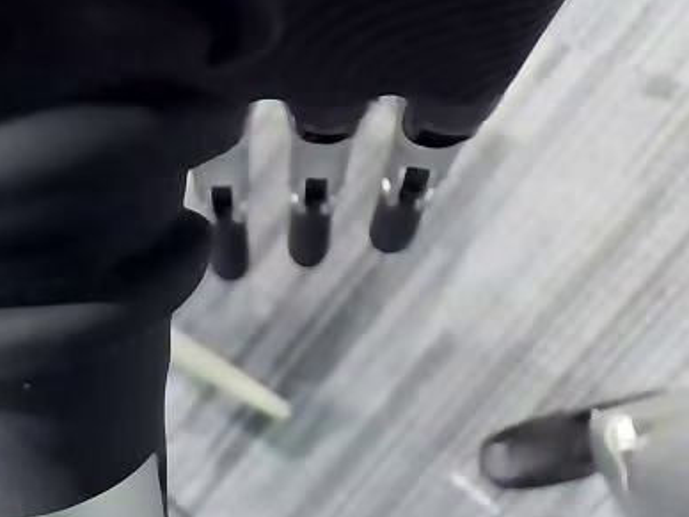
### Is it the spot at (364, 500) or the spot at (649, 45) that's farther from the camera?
the spot at (649, 45)

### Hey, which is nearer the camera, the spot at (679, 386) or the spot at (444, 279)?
the spot at (679, 386)

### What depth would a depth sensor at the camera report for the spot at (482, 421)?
0.601 m

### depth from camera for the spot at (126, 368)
0.058 m

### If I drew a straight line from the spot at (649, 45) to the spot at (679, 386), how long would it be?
0.404 m

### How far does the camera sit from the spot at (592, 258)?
0.633 m

